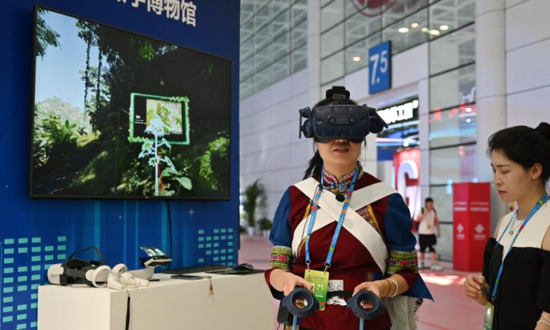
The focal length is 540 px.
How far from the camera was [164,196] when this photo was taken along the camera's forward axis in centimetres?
392

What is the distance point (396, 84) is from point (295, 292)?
13047mm

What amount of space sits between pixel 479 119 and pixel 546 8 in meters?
2.42

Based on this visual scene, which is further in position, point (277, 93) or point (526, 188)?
point (277, 93)

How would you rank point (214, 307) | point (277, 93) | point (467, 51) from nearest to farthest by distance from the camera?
1. point (214, 307)
2. point (467, 51)
3. point (277, 93)

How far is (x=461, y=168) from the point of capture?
12172 mm

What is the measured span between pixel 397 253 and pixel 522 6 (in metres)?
10.2

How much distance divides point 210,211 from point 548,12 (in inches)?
339

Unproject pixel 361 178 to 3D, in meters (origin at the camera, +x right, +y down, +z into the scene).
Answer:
(0.33, 0.05, 2.02)

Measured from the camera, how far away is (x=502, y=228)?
7.39 feet

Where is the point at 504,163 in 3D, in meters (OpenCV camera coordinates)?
(0.90, -0.01, 2.12)

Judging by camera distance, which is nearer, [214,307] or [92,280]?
[92,280]

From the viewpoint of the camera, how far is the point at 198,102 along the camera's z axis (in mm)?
4168

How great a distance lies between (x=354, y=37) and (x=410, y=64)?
3223 mm

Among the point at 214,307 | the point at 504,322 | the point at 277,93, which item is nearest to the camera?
the point at 504,322

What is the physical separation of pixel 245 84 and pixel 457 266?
1614cm

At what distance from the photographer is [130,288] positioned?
120 inches

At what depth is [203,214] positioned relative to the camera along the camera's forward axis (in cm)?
431

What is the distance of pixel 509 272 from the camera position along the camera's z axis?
204cm

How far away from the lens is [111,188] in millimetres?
3604

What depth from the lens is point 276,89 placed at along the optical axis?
21.7m

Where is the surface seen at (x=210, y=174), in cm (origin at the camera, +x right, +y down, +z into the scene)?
(-51, 7, 427)

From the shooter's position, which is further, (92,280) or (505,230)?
(92,280)
